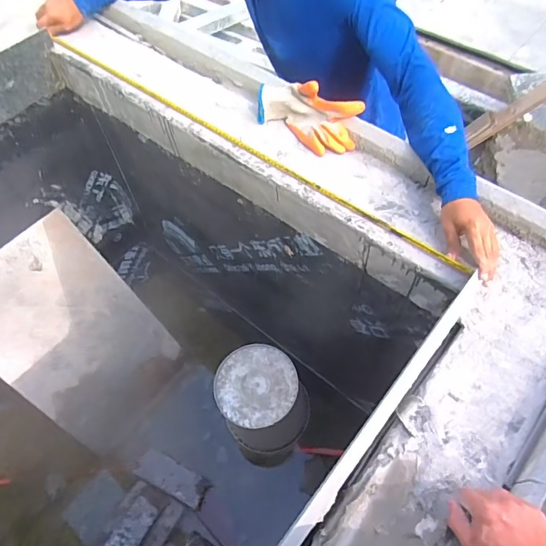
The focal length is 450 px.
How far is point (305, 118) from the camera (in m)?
0.879
